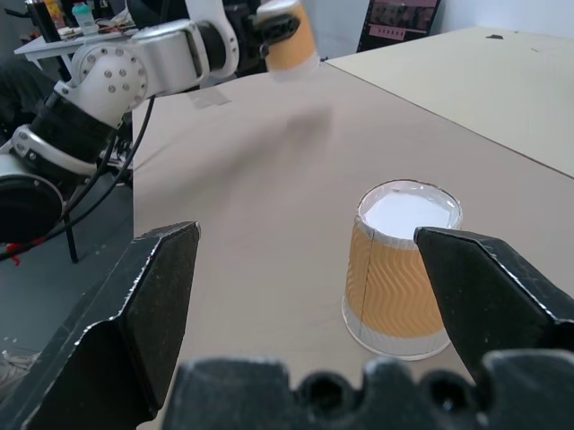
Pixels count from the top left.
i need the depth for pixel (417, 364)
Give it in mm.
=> 199
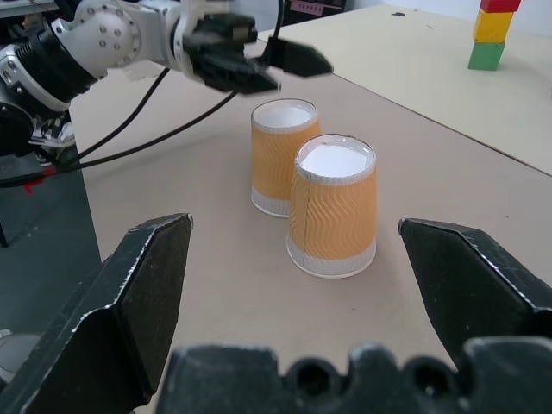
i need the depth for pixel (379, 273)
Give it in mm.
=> 249
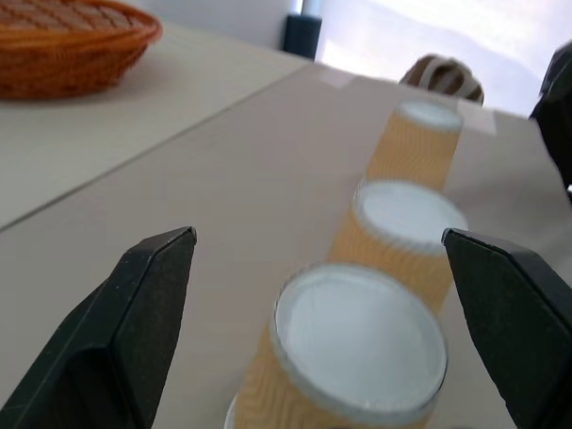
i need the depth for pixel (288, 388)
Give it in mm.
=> 95
